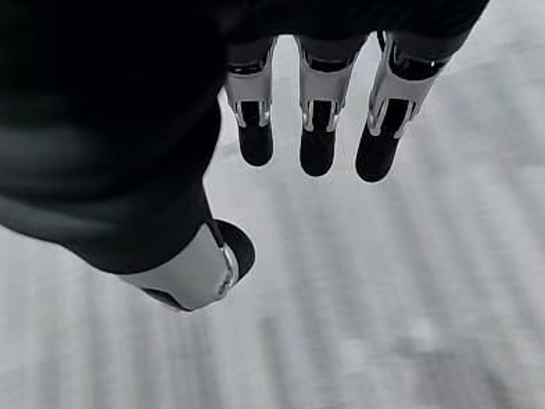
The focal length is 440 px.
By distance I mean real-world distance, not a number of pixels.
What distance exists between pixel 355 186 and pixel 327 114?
1.927 feet

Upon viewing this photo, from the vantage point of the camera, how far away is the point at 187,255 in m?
0.092

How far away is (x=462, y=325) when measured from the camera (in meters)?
0.627

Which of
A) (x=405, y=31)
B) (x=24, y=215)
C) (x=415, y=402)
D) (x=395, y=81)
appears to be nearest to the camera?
(x=24, y=215)

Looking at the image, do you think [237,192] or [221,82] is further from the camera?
[237,192]

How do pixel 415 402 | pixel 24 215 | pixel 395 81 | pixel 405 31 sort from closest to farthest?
pixel 24 215
pixel 405 31
pixel 395 81
pixel 415 402

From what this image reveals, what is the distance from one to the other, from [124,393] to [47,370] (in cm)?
14.3

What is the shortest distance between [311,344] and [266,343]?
6.9 centimetres

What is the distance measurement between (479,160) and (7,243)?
0.843 metres

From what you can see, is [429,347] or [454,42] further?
[429,347]

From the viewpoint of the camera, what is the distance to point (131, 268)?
0.085m

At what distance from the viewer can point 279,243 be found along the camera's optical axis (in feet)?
2.376

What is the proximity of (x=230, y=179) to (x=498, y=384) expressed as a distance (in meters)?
0.530

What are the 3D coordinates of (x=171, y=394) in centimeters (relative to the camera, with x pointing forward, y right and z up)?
(64.8, -15.7, -29.3)

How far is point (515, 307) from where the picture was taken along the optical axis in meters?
0.629

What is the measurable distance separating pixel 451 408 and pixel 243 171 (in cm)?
50.3

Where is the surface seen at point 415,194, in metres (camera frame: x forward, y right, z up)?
(0.730, 0.234, 0.015)

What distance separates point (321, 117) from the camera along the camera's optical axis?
6.93 inches

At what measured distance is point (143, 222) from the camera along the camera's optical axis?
67 millimetres

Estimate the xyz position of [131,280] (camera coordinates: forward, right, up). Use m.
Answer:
(0.093, -0.030, -0.016)

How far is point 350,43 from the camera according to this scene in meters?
0.117

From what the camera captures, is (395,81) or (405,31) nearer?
(405,31)

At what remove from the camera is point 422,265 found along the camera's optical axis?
2.213 feet
